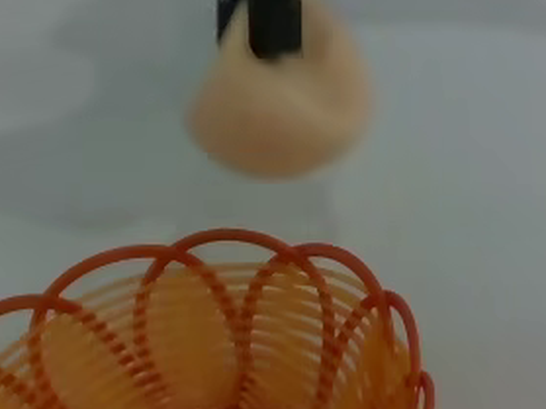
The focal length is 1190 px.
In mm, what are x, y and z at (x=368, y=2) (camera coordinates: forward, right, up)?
(554, 43, 91)

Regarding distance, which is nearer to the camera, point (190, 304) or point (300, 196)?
point (190, 304)

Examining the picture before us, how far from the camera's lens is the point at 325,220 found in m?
0.415

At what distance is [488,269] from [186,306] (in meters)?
0.105

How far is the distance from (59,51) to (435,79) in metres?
0.176

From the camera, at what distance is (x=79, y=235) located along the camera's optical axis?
424mm

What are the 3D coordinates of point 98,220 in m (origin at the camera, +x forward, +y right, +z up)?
(0.432, -0.063, -0.006)

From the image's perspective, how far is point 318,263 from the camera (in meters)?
0.344

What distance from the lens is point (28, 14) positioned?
0.588m

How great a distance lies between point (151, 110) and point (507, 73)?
0.143m

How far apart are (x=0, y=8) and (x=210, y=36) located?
0.123 metres

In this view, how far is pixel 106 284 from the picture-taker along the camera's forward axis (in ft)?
1.104

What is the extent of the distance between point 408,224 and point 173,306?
4.26 inches

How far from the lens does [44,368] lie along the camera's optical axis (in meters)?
0.315

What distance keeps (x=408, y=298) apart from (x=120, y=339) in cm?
9.7

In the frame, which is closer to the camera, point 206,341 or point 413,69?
point 206,341

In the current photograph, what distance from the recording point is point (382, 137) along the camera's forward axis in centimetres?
45.5

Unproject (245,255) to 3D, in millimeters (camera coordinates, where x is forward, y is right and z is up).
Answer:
(338, -8, -14)

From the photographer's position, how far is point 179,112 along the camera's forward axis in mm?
490

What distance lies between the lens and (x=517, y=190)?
416 millimetres

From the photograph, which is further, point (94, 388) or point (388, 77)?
point (388, 77)
